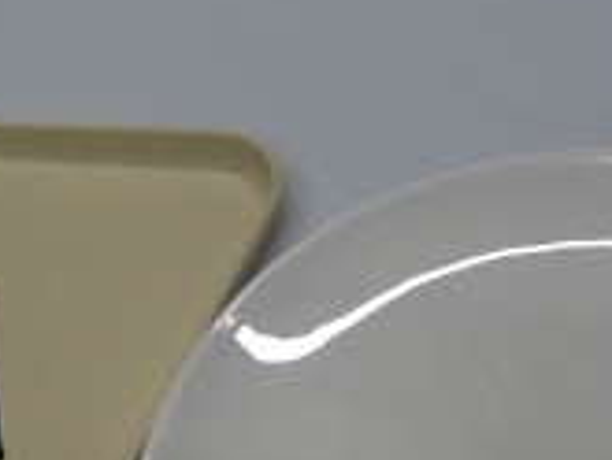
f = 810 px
Query: Identify the one closer to the camera: pixel (328, 265) or pixel (57, 42).
Result: pixel (328, 265)
Query: Tell me the distance from the viewpoint to pixel (68, 79). (Unit: inches) A rough figure will do.
Result: around 15 inches
Query: How far off is pixel (261, 116) from whoever took this picture in inches? A rough figure will do.
Result: around 12 inches
Query: closest to cam between pixel (280, 113) and pixel (454, 205)?
Result: pixel (454, 205)
Query: What distance separates pixel (102, 383) from the camera in inches? A rough figure will do.
Result: around 9 inches
Query: What's the length of the vector from pixel (280, 113) to pixel (328, 265) in inches? A rough figure will do.
Result: around 4 inches
Query: Can you estimate how far pixel (102, 383) is from pixel (454, 205) in inches? A rough figure will do.
Result: around 4 inches
Query: How distant is pixel (261, 116) from pixel (68, 79) in inches? A rough figure will do.
Result: around 4 inches
